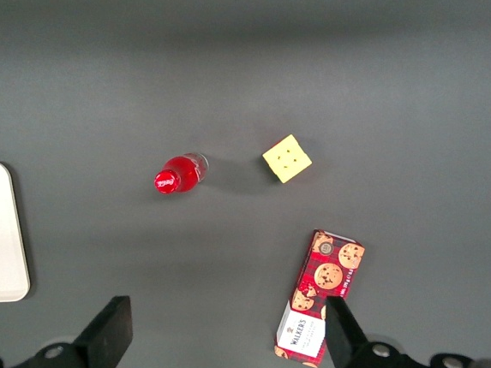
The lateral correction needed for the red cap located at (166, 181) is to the left.
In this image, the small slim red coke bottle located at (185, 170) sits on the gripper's left.
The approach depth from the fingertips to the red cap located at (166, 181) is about 247 millimeters.
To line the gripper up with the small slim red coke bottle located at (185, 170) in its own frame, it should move 71 millimeters to the left and 41 millimeters up.
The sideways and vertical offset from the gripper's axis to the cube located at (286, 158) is 71 millimeters to the right and 53 millimeters up.
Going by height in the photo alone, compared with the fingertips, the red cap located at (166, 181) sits higher.
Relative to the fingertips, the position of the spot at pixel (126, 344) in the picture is lower.
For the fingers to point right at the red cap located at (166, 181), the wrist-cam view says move up.
